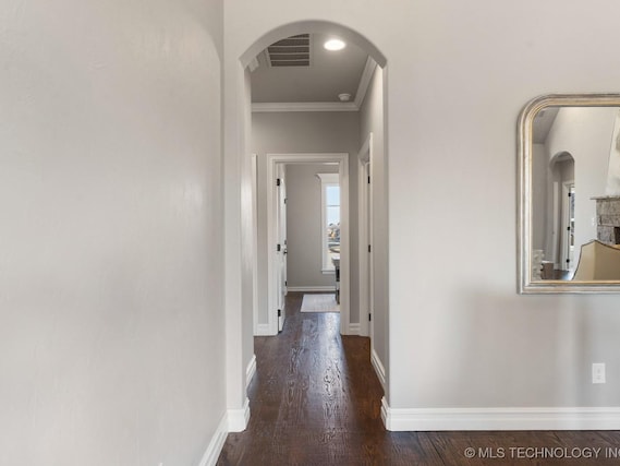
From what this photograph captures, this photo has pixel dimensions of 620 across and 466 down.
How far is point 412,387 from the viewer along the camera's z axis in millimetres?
2299

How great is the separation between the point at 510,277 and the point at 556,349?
1.59 ft

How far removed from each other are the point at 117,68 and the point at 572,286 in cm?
244

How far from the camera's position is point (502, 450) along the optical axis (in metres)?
2.08

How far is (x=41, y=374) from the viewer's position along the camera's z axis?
0.78 metres

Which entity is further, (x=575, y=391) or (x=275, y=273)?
(x=275, y=273)

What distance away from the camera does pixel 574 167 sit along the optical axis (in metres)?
2.30

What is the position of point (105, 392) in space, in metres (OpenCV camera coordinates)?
(-0.51, 0.40, 1.02)

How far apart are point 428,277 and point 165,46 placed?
1.73 meters

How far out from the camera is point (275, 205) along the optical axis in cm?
446

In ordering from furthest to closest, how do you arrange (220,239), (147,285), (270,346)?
(270,346) → (220,239) → (147,285)

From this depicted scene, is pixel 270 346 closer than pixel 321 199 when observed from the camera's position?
Yes

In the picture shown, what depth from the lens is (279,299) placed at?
4.58 metres

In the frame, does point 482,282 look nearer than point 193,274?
No

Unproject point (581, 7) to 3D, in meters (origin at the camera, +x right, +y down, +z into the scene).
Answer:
(1.52, -1.26, 2.24)

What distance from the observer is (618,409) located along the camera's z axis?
227cm

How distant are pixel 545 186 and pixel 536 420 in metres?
1.33

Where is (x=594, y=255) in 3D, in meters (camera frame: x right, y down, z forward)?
(1.62, 0.13, 2.28)

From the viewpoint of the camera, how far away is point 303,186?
7.33 metres

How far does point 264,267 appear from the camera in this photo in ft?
14.3

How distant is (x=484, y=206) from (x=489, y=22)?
3.41 ft

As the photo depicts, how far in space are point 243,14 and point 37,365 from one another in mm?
2144

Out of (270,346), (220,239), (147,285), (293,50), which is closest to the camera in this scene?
(147,285)
